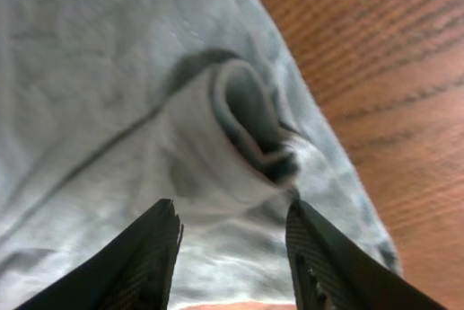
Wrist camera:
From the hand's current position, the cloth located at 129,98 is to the left.
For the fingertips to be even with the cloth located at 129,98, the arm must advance 0.027 m.
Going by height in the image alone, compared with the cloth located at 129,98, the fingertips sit lower.
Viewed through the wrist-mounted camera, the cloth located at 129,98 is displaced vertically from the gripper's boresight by 0.045 m up.
